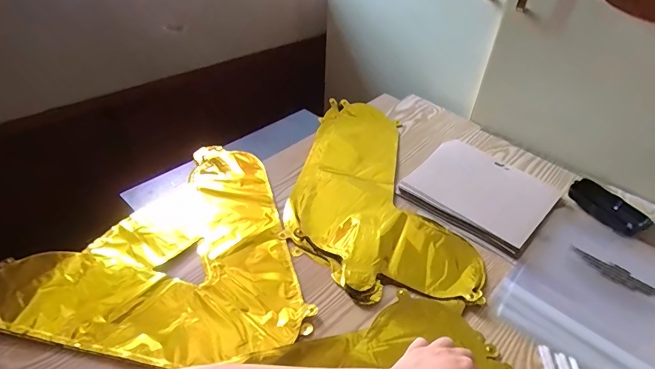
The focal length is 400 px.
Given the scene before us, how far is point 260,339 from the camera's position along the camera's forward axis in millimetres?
435

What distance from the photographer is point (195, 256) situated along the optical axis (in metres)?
0.529

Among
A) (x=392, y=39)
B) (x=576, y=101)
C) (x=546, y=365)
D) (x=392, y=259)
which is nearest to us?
(x=546, y=365)

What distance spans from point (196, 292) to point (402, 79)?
114.8 cm

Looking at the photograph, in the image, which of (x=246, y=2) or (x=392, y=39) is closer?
(x=246, y=2)

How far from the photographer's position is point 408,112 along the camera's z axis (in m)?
0.840

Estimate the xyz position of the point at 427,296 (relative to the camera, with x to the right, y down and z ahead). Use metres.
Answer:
(0.123, 0.137, 0.494)

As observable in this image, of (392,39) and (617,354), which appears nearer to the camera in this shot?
(617,354)

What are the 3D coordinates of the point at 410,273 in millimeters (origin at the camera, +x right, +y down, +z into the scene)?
(105, 114, 513)

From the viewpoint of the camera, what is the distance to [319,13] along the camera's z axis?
1.298 meters

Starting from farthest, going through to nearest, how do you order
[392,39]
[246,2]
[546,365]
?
[392,39] > [246,2] > [546,365]

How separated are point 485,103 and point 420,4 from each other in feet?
1.973

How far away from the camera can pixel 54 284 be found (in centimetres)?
48.2

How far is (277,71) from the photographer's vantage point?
106.0 cm

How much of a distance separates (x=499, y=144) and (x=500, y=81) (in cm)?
13.1

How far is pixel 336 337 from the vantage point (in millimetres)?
446

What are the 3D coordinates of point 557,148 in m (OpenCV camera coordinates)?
(0.476, -0.074, 0.830)

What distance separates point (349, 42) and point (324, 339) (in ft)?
3.458

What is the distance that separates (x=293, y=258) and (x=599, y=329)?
379 millimetres

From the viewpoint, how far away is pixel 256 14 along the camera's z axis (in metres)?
1.201

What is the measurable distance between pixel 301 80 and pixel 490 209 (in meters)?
0.669

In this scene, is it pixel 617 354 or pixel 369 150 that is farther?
pixel 369 150

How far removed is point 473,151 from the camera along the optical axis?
71.6 centimetres
